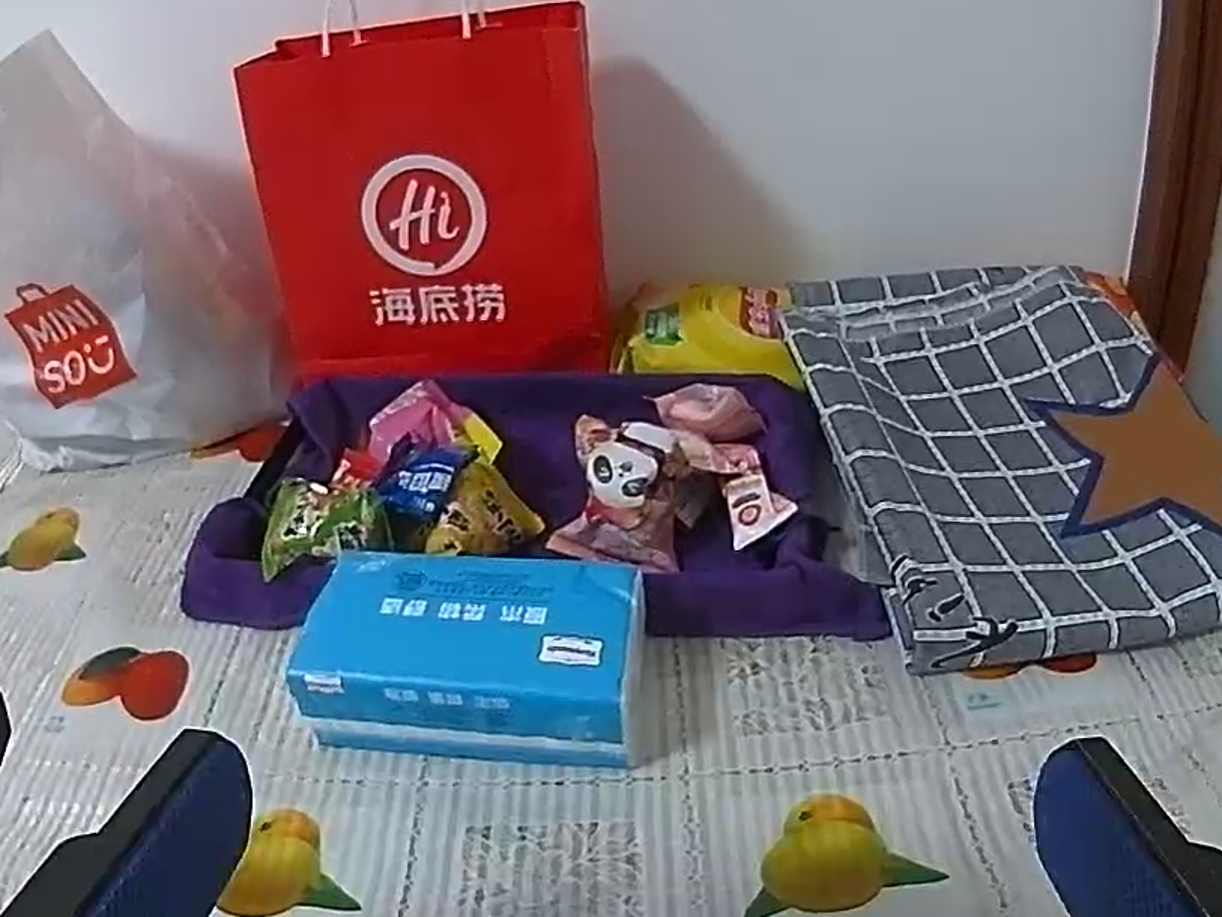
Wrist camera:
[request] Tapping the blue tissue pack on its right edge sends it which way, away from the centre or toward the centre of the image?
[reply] away from the centre
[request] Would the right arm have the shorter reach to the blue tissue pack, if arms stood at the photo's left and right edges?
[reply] no
